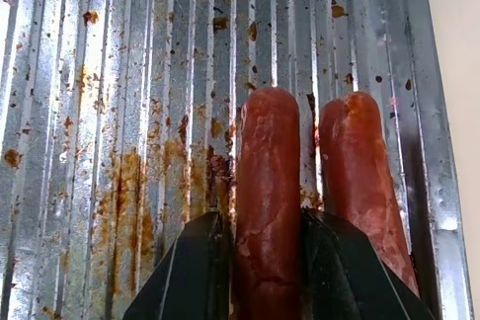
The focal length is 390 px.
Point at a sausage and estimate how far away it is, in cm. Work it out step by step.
Position in the image: (269, 246)
Edge pixels: (234, 262), (300, 259)
Apparent size = √((300 − 234)² + (262 − 259)²) = 66 px
True size ≈ 1.5 cm
Depth = focal length × true size ÷ apparent size = 390 × 1.5 ÷ 66 = 8.9 cm
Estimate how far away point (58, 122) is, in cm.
11.4
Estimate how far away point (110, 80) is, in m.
0.118
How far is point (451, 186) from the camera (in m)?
0.118
